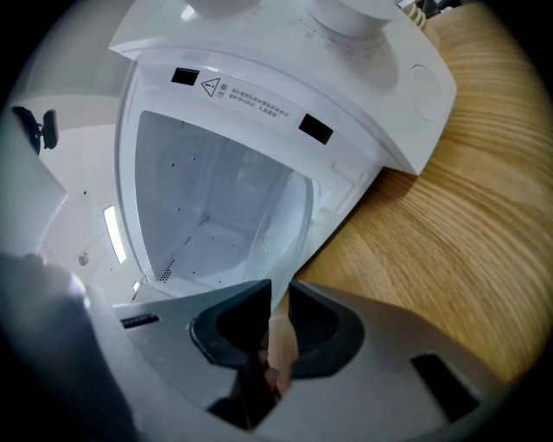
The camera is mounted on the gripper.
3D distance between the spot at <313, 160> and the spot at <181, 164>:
22.2cm
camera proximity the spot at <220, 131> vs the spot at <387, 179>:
the spot at <220, 131>
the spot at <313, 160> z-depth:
8.7cm
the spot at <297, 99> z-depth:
6.5cm
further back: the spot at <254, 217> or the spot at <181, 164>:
the spot at <254, 217>
